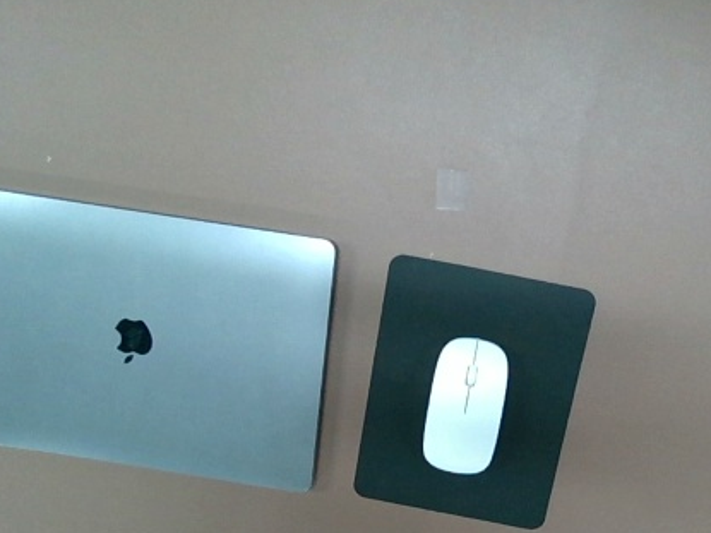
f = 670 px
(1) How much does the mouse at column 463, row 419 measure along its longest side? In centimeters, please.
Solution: I make the mouse at column 463, row 419 about 11.0 cm.
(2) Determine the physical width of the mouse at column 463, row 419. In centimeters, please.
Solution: I'd put it at 5.9 cm.
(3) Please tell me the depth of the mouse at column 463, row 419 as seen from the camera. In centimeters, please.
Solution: About 51.9 cm from the camera.
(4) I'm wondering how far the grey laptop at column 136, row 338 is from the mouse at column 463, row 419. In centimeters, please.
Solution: I'd say 27.0 cm.
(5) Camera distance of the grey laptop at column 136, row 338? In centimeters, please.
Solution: It's 53.1 cm away.
